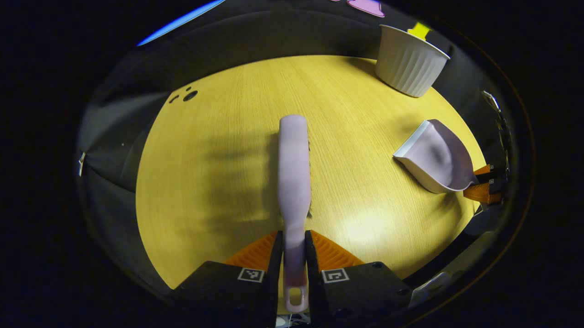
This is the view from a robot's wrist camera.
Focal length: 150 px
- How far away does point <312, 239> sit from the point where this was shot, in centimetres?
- 11 cm
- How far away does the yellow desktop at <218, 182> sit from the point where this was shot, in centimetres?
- 19 cm
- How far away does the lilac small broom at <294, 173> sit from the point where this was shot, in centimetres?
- 12 cm
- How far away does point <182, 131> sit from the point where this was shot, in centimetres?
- 24 cm
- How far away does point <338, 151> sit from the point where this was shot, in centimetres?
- 19 cm
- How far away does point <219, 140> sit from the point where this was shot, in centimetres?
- 21 cm
